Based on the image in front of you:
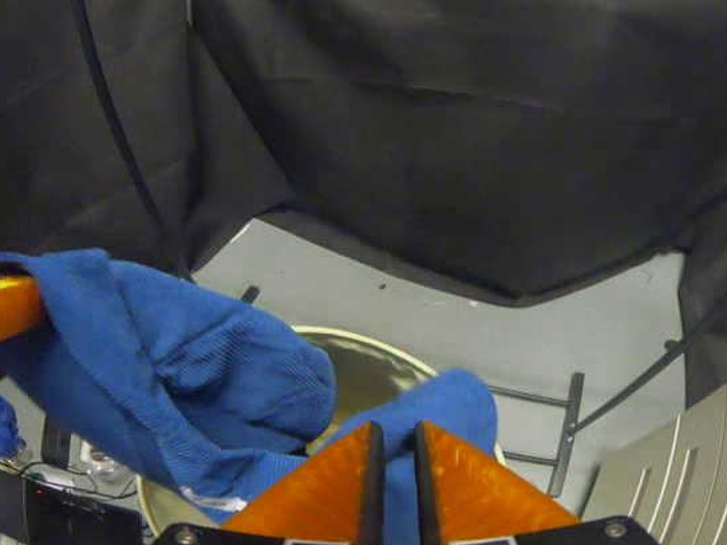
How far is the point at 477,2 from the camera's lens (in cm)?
63.0

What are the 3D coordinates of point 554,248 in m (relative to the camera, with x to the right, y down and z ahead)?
(0.483, -0.062, 1.003)

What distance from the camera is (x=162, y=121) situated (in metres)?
0.963

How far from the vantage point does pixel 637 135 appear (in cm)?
73.8

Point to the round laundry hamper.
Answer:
(372,348)

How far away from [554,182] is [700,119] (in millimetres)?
394

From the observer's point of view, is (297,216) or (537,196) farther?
(297,216)

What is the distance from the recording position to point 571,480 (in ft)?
2.434

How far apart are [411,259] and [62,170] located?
0.993 metres

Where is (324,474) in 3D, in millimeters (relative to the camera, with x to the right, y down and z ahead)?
(-12, 69, 115)

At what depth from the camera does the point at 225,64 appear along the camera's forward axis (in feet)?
3.168

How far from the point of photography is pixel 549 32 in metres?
0.626

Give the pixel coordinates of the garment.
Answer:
(165, 372)

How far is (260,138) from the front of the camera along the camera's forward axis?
1.136 m

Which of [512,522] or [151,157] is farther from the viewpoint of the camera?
[151,157]

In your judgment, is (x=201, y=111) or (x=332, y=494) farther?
(x=201, y=111)

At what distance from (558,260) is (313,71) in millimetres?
808

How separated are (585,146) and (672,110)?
22.6cm

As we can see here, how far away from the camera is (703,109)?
2.084 feet
